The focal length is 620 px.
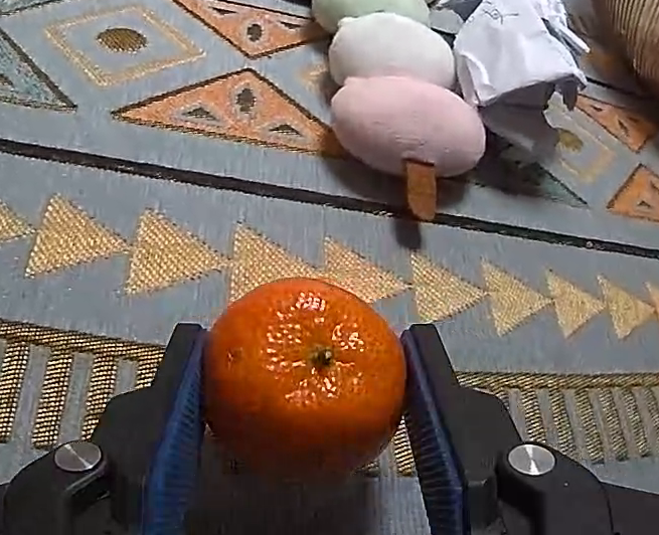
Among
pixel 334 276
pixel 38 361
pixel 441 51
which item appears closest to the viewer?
pixel 38 361

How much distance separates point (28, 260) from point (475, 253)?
13.6cm

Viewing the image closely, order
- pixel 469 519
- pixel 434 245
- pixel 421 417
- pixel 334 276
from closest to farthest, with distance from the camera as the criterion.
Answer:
pixel 469 519 < pixel 421 417 < pixel 334 276 < pixel 434 245

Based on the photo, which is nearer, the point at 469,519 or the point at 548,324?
the point at 469,519

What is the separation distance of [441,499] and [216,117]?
0.151m

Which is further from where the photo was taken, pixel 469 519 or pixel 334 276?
pixel 334 276

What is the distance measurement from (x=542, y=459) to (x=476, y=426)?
0.041 ft

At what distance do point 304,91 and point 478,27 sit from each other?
0.241ft

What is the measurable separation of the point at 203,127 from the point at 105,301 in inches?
2.92

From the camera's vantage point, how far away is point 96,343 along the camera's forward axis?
0.138 meters

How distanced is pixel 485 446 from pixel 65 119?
155 mm

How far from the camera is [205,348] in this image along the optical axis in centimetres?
11.2

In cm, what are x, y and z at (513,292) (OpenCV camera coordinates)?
(6.0, 0.9, 19.5)

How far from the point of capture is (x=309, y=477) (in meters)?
0.108

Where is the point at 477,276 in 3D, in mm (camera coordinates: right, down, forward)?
(47, 3, 194)

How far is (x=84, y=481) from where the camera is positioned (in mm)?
73

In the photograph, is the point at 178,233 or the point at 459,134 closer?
the point at 178,233

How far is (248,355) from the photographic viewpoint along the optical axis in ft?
0.344

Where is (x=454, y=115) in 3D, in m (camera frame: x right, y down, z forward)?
(0.042, -0.050, 0.198)

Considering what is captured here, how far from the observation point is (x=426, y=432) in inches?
3.75

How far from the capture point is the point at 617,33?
297 millimetres

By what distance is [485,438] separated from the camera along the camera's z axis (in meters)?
0.087

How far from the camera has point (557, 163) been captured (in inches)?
9.91
